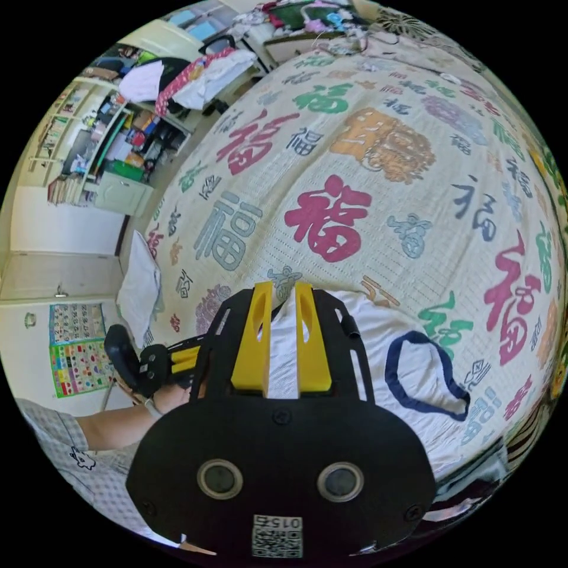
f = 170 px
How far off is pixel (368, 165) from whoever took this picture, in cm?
19.7 centimetres.
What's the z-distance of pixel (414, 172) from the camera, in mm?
172 millimetres.
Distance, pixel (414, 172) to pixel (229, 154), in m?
0.393 metres.
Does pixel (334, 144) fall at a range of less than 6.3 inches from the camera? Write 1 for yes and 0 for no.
0
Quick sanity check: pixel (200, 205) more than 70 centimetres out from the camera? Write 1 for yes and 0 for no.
0
